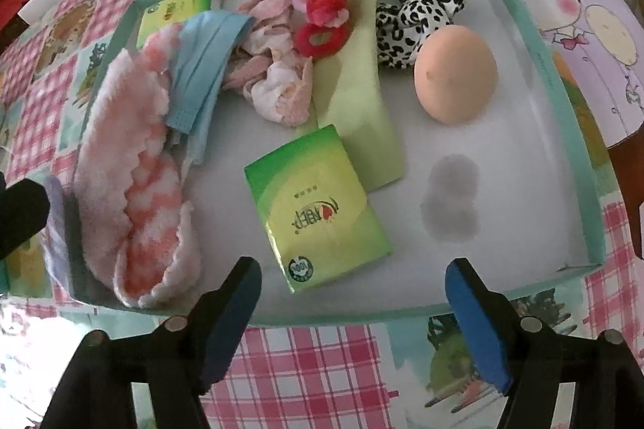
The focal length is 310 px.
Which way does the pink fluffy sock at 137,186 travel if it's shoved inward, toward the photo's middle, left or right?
Right
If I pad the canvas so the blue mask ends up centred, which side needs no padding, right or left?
Right
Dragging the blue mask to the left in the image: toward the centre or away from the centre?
Away from the centre
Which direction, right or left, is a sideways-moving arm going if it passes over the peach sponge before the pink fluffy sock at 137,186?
Left
